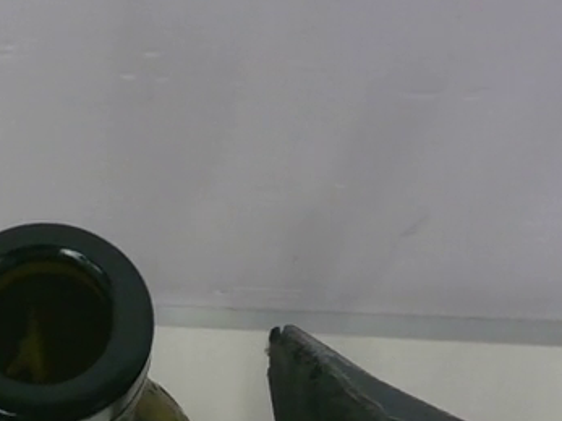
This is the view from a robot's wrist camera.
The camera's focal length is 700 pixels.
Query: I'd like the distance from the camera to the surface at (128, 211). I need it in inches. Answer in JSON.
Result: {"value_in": 13.5}
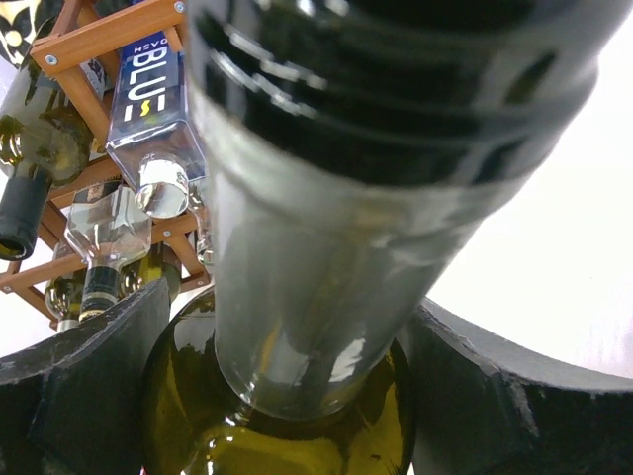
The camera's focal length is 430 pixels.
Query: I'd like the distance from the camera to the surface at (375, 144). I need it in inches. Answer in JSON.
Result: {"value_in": 1.8}
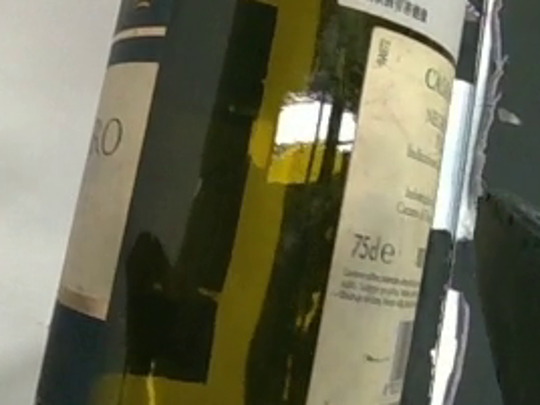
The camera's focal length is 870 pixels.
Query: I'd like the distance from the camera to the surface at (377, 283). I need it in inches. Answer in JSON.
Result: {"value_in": 6.4}
